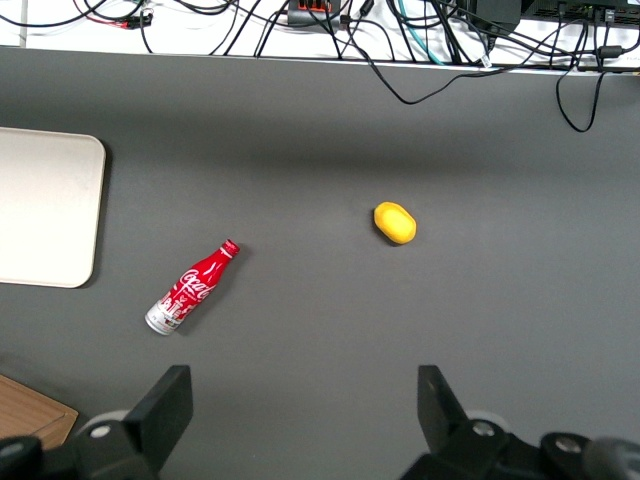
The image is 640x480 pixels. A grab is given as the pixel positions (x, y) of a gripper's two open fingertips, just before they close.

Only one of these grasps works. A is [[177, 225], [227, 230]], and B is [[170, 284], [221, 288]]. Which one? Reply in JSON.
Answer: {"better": "B", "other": "misses"}

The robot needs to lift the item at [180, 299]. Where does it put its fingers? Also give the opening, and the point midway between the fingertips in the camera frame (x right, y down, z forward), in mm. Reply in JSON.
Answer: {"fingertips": [[181, 271], [211, 300]], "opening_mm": 72, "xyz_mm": [-221, 78, 664]}

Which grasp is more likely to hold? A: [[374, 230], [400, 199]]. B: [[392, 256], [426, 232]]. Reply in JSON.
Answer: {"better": "A", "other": "slips"}

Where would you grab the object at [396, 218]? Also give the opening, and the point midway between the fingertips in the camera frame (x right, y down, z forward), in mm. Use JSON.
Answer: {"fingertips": [[376, 234], [410, 210]], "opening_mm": 76, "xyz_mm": [125, -32, 696]}

